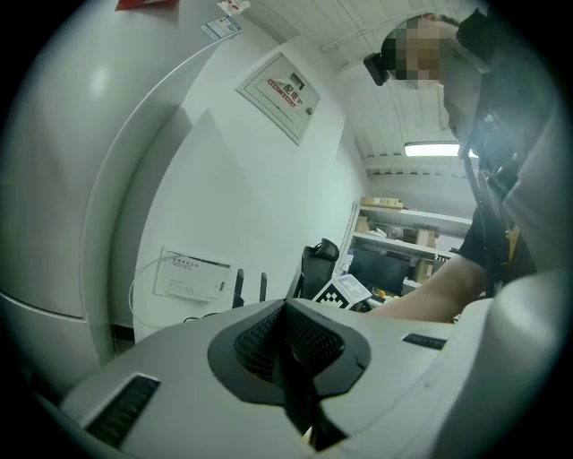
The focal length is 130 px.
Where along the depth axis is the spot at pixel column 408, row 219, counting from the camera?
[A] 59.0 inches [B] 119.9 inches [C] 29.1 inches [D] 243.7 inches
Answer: [A] 59.0 inches
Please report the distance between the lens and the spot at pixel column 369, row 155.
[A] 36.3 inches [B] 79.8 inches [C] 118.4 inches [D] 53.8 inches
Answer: [B] 79.8 inches
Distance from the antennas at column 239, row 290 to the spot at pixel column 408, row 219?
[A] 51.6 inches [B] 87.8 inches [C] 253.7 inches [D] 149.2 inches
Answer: [B] 87.8 inches
